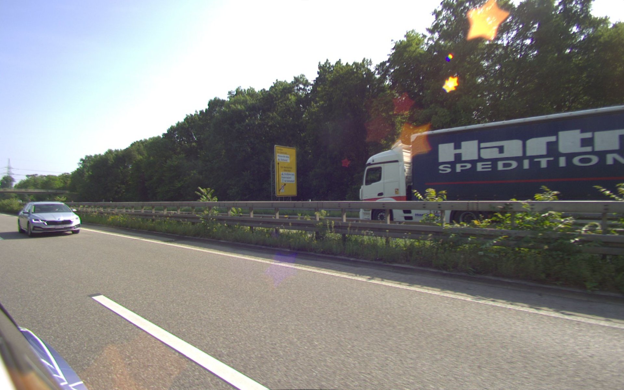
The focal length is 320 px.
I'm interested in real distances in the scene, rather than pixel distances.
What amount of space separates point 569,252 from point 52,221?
20145 millimetres

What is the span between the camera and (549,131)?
10.9 metres

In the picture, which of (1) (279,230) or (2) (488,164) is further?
(2) (488,164)

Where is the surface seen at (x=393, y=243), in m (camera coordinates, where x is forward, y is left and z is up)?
(7.92, -2.11, -1.17)

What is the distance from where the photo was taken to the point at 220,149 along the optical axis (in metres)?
64.0

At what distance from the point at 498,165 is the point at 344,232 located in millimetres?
7310

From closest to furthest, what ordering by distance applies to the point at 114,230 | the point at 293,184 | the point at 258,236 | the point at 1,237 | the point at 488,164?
the point at 258,236, the point at 488,164, the point at 1,237, the point at 114,230, the point at 293,184

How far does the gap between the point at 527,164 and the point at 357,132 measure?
35449 millimetres

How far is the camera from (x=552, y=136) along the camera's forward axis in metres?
10.8

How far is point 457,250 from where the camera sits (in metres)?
6.34

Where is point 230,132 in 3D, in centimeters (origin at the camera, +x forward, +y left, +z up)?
(6317, 1497, 1160)

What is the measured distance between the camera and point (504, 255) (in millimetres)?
5773

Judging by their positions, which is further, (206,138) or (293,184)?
(206,138)

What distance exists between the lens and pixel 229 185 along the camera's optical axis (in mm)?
65637

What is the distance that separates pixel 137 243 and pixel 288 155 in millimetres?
21716

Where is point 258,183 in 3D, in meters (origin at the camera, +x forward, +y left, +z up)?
(62.65, 9.45, 1.90)

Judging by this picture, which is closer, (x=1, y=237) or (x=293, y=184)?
(x=1, y=237)

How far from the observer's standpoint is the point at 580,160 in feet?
34.0

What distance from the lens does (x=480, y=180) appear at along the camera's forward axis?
481 inches

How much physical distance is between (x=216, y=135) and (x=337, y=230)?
62.3 m

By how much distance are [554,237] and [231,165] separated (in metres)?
63.5

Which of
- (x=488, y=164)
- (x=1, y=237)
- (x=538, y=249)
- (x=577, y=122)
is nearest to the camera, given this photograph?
(x=538, y=249)

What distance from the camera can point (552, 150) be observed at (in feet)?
35.5
